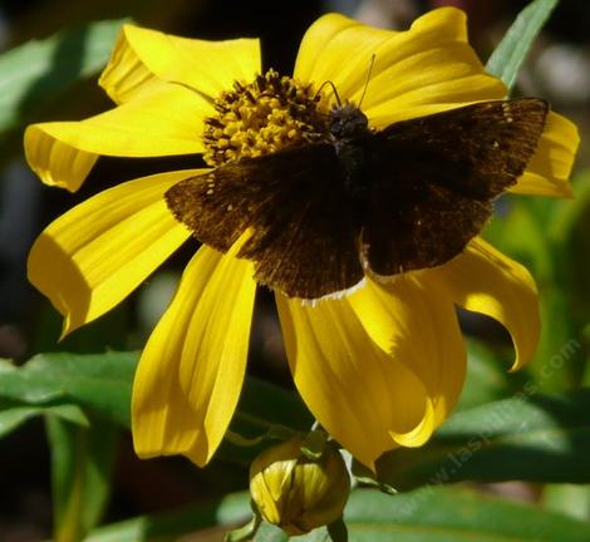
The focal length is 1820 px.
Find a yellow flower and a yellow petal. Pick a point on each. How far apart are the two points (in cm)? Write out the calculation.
Yellow flower: at (210, 313), depth ≈ 16.9 cm
Yellow petal: at (195, 360), depth ≈ 16.6 cm
Gap across the image ≈ 0.4 cm
Depth gap = 16.9 − 16.6 = 0.3 cm
Total distance = √(gap across the image² + depth gap²) = √(0.4² + 0.3²) = 0.5 cm
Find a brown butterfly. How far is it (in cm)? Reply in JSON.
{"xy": [365, 196], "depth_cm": 16.8}
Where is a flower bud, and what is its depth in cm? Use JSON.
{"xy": [299, 487], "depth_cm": 15.7}
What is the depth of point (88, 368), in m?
0.181
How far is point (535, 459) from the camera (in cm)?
18.3
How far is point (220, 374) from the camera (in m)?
0.164
